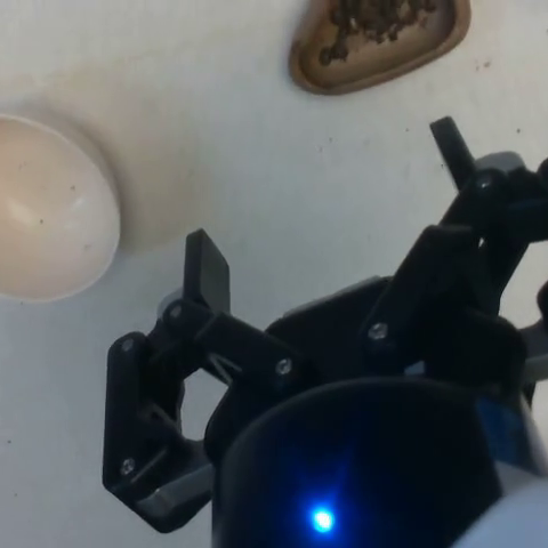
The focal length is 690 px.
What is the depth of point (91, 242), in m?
0.444
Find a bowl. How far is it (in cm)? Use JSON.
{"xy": [13, 204], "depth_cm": 44.9}
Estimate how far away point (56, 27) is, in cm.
39.0
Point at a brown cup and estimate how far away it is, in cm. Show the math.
Location: (372, 43)
Edges: (292, 47), (453, 47)
Span in pixels = 453 − 292 = 161 px
Real span ≈ 8.5 cm
Depth = focal length × real span / span in pixels = 690 × 8.5 / 161 = 36.4 cm
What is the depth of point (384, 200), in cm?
43.3
